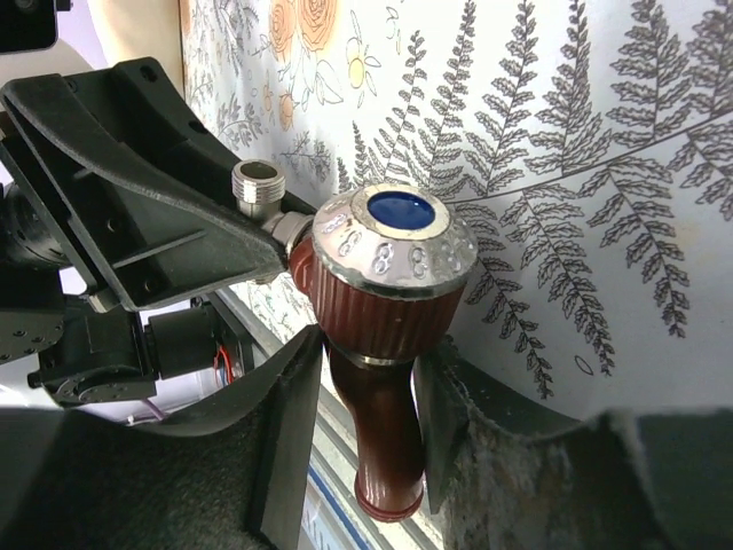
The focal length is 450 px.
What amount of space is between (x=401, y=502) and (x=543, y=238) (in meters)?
0.077

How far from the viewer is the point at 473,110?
0.373 feet

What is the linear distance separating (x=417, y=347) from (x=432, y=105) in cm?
6.9

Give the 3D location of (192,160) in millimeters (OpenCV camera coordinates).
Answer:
(-80, -54, 202)

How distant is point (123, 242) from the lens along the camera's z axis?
0.632 feet

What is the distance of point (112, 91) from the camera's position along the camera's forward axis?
0.202m

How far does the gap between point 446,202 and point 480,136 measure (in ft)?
0.072

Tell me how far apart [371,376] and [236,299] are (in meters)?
0.303

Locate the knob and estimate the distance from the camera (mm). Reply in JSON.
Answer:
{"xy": [395, 246], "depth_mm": 91}

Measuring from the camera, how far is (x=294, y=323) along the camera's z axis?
266 mm

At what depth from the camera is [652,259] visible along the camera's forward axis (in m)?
0.082

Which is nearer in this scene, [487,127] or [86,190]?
[487,127]

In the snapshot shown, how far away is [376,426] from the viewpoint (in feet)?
0.370

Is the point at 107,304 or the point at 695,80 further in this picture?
the point at 107,304

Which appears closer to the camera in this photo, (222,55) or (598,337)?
(598,337)

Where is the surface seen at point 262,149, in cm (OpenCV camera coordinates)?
(-6.2, -7.6, 25.9)

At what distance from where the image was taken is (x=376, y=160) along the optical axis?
15.7 cm

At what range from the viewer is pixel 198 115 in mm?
391
